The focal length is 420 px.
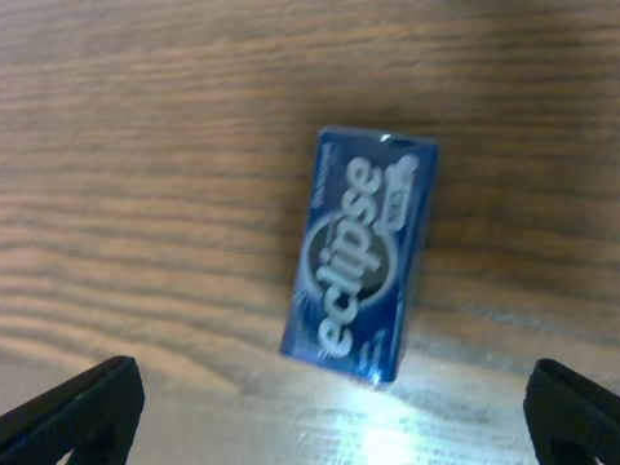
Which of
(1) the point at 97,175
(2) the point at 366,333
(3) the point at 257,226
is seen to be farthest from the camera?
(1) the point at 97,175

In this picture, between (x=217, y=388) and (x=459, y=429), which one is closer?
(x=459, y=429)

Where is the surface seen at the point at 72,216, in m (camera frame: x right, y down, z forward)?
(-0.106, -0.007, 0.192)

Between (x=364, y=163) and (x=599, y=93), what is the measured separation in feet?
0.262

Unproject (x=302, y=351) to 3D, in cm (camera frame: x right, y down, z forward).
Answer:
(-0.2, 3.9, 13.5)

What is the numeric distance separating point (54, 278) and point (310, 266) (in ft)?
0.429

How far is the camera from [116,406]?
91 millimetres

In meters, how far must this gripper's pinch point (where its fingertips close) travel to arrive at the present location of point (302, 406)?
0.069

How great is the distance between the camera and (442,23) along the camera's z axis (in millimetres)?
145

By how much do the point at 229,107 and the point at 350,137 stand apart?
63 mm

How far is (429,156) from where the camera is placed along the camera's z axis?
0.125 meters

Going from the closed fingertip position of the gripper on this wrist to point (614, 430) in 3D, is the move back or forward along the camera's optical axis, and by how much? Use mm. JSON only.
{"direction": "back", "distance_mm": 31}

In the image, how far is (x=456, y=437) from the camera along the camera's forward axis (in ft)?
0.457

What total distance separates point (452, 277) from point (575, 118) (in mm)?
65

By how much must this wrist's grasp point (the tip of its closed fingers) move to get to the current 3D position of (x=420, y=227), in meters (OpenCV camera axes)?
(0.031, -0.035, 0.037)

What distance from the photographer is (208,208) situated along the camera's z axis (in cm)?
17.1

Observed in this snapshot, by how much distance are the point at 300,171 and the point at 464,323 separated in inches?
3.17

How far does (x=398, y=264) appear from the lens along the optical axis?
0.410ft

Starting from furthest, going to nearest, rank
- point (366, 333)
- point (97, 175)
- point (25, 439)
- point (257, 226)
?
point (97, 175) → point (257, 226) → point (366, 333) → point (25, 439)

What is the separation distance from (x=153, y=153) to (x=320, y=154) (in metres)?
0.083

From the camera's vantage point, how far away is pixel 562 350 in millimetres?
130

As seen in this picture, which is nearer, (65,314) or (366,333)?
(366,333)

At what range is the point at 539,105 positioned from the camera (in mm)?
135

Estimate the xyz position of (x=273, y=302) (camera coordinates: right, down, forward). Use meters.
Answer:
(-0.014, 0.027, 0.161)

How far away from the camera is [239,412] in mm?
164

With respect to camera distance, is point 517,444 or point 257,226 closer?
point 517,444

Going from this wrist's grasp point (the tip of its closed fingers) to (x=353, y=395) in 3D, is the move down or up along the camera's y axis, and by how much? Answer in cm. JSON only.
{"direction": "down", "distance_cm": 2.5}
